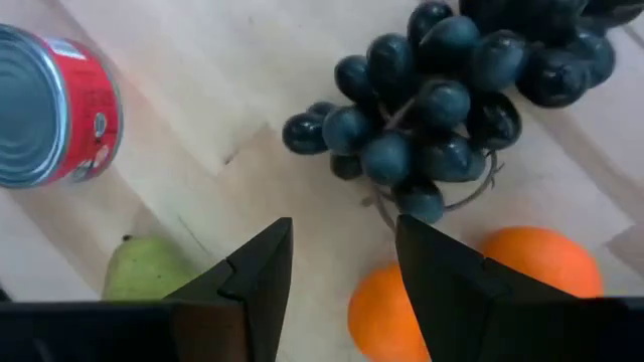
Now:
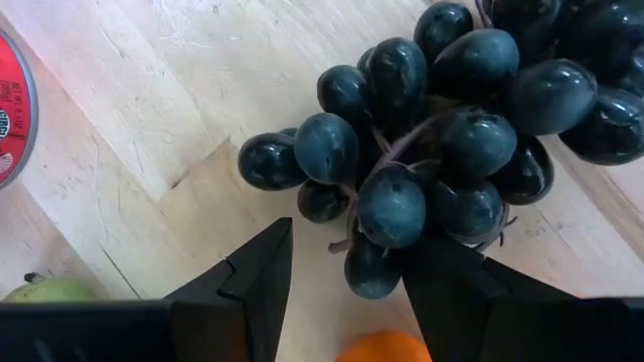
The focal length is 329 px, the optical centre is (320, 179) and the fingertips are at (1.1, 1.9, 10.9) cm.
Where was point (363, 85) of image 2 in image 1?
[368, 71]
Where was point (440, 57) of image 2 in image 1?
[422, 42]
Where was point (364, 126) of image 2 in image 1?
[372, 102]
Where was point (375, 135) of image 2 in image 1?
[380, 108]
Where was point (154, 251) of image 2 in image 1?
[216, 216]
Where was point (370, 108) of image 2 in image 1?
[376, 84]
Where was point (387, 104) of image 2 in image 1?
[386, 83]
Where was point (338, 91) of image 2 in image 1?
[350, 76]
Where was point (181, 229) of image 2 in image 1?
[236, 197]
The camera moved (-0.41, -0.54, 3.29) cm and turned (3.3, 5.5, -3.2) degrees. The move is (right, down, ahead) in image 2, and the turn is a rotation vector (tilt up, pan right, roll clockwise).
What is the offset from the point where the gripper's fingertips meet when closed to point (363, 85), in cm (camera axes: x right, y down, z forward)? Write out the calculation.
In image 1: (368, 71)
Lens distortion: small
Without the rotation = (368, 71) rotated by (-3.3, -5.5, 3.2) degrees = (341, 94)
Parallax in x = 341 - 363 = -22 px
Pixels from centre = 341 - 320 = 21 px
Depth = (focal length × move right - pixels from centre × move ahead) / parallax = (329 × (-0.41) - 21 × 3.29) / (-22) = (-134.89 - 69.09) / (-22) = -203.98 / (-22) = 9.3 cm
Right of the camera = (x - centre x) × depth / focal length = (363 - 320) × 9.3 / 329 = 1.2 cm
Down from the camera = (y - centre y) × depth / focal length = (85 - 179) × 9.3 / 329 = -2.7 cm
From the fingertips = (right, down, depth) - fingertips = (1.2, -2.7, 9.3) - (1.1, 1.9, 10.9) = (0.1, -4.6, -1.6) cm
Is that point where the fingertips would close? no
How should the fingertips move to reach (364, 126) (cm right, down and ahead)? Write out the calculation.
In image 1: (372, 102)
Lens distortion: small
Without the rotation = (372, 102) rotated by (-3.3, -5.5, 3.2) degrees = (343, 125)
Parallax in x = 343 - 364 = -21 px
Pixels from centre = 343 - 320 = 23 px
Depth = (focal length × move right - pixels from centre × move ahead) / parallax = (329 × (-0.41) - 23 × 3.29) / (-21) = (-134.89 - 75.67) / (-21) = -210.56 / (-21) = 10.0 cm
Right of the camera = (x - centre x) × depth / focal length = (364 - 320) × 10.0 / 329 = 1.3 cm
Down from the camera = (y - centre y) × depth / focal length = (126 - 179) × 10.0 / 329 = -1.6 cm
From the fingertips = (right, down, depth) - fingertips = (1.3, -1.6, 10.0) - (1.1, 1.9, 10.9) = (0.2, -3.5, -0.9) cm
Is that point where the fingertips would close? no
